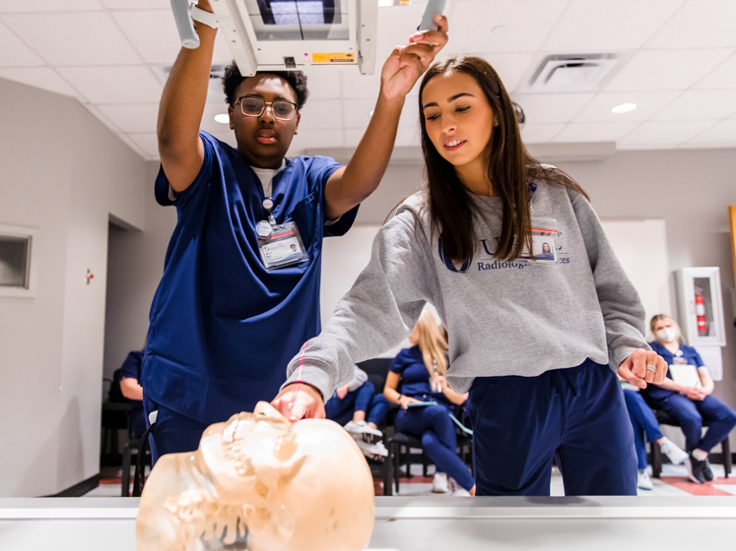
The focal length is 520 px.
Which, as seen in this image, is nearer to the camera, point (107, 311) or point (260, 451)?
point (260, 451)

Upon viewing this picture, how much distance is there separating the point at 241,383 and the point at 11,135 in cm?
355

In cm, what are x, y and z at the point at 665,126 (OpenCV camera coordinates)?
(272, -137, 473)

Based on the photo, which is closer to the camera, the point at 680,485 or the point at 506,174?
the point at 506,174

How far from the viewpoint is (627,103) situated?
425 centimetres

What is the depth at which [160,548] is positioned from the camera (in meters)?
0.51

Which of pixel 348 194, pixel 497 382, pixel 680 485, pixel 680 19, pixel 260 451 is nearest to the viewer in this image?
pixel 260 451

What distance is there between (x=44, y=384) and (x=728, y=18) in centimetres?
497

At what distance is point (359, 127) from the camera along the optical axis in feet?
15.3

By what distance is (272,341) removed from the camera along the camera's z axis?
1.08 m

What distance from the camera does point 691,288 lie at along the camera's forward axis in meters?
4.99

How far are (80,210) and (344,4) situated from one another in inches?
154

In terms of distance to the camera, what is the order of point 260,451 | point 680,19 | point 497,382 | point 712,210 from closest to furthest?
point 260,451 < point 497,382 < point 680,19 < point 712,210

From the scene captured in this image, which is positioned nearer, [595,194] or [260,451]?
[260,451]

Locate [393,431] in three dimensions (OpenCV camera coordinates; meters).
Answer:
(0.19, 1.16, 3.88)

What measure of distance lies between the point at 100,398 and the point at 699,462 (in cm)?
470

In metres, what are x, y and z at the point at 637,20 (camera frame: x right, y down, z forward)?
(1.63, -1.54, 3.11)

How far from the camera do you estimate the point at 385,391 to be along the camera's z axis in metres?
3.97

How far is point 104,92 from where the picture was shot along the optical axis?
3860mm

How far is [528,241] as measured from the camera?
101 cm

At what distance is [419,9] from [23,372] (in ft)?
11.3

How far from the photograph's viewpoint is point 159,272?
531 centimetres

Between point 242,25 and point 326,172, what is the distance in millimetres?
566
